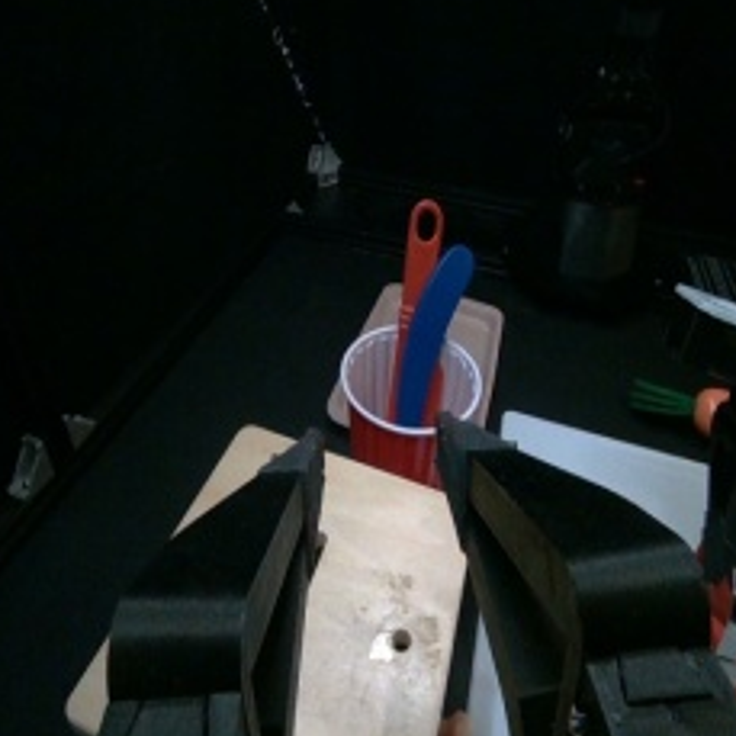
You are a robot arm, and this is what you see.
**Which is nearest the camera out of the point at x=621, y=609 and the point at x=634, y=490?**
Going with the point at x=621, y=609.

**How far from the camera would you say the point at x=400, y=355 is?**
Estimated at 37.7 cm.

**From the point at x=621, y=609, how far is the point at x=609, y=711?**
Around 1.1 cm.

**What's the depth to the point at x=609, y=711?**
6.7 cm or so.

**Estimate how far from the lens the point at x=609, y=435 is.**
The camera is 49.0 cm from the point at x=609, y=435.

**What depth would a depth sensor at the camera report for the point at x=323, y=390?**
I'd say 54.2 cm.

